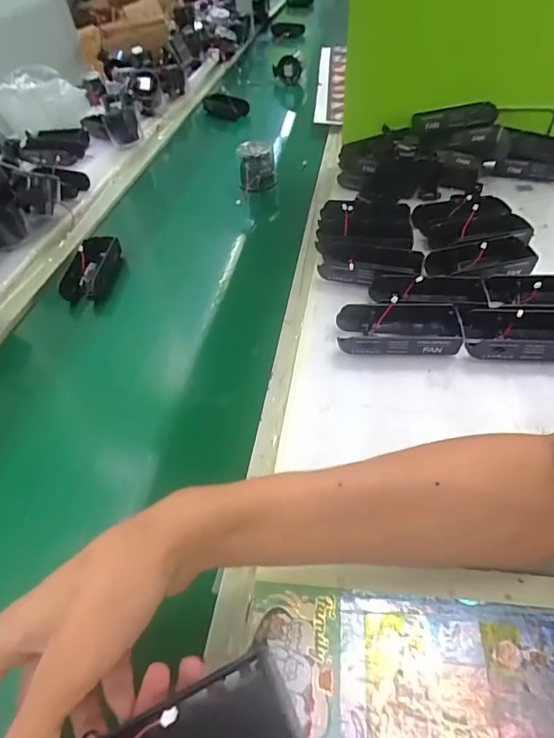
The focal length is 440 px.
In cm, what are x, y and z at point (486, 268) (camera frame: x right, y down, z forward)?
(21.3, -10.3, 44.6)

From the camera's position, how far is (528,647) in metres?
0.249

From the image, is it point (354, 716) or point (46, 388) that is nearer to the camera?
point (354, 716)

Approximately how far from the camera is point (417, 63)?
24.00 inches

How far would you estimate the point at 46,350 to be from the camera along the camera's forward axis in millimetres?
1186

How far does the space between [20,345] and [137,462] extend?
468mm

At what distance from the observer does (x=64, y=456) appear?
128.9cm

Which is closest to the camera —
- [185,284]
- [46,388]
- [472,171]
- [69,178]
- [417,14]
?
[417,14]

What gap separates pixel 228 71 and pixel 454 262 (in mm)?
1009

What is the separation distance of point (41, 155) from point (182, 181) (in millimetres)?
372

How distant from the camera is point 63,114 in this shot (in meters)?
0.901

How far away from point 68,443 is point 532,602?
128.1cm

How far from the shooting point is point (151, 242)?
1.216 m

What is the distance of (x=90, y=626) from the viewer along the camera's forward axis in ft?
0.602

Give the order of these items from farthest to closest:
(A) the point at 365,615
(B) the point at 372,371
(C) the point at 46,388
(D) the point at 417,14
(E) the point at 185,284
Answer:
(E) the point at 185,284 → (C) the point at 46,388 → (D) the point at 417,14 → (B) the point at 372,371 → (A) the point at 365,615

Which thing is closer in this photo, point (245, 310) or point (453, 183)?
point (453, 183)

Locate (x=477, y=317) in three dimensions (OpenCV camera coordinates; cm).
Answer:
(18.5, -4.8, 40.6)

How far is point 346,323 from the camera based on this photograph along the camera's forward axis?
0.422m

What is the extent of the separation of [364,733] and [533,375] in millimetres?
298

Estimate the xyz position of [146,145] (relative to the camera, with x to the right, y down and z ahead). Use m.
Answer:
(-0.244, -0.417, 0.819)

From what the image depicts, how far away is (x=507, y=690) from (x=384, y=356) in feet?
0.823

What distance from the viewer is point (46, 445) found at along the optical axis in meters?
1.257

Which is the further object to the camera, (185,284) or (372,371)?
(185,284)
